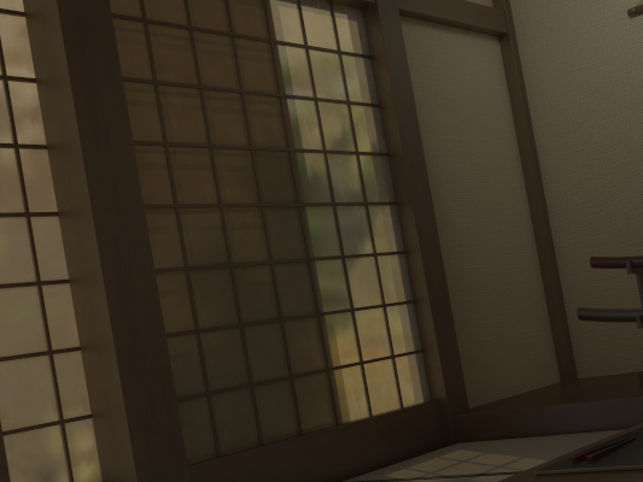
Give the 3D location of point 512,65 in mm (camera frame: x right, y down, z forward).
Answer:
(1126, -1035, 6526)

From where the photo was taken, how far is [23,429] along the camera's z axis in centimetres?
358

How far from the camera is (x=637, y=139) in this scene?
6146mm

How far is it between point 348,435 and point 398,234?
3.81 feet

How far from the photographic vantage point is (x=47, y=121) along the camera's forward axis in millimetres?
3889

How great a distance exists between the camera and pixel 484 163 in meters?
6.16

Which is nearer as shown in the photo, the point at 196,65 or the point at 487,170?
the point at 196,65

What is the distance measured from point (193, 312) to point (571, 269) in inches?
117

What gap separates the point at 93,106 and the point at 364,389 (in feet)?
6.19

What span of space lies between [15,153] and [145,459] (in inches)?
46.7

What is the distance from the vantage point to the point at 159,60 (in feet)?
14.1

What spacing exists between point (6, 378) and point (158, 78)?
139 cm

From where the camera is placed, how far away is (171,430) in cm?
384

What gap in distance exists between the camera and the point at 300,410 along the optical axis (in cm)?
455

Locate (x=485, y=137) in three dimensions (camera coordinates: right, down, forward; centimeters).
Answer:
(93, -58, 622)

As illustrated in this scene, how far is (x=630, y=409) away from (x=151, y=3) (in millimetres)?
2671

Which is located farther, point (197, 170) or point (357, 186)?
point (357, 186)

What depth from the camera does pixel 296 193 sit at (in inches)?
190

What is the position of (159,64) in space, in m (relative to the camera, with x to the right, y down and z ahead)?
(-0.65, -0.70, 4.31)

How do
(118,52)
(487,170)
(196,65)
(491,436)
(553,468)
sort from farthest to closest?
(487,170) > (491,436) > (196,65) > (118,52) > (553,468)

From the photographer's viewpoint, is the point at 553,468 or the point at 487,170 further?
the point at 487,170

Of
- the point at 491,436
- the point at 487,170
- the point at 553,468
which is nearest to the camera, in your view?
the point at 553,468

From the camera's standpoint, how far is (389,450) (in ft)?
16.1
